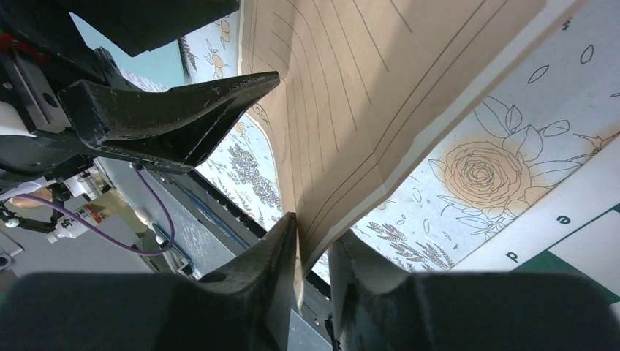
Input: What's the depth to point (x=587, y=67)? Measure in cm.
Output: 11.2 cm.
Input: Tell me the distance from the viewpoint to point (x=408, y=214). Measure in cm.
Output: 21.2 cm.
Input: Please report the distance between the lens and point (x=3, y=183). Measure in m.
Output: 0.147 m.
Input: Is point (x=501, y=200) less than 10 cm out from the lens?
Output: No.
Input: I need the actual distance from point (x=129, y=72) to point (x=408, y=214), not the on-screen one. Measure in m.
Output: 0.339 m.
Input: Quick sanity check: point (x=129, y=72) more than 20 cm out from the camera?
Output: Yes.
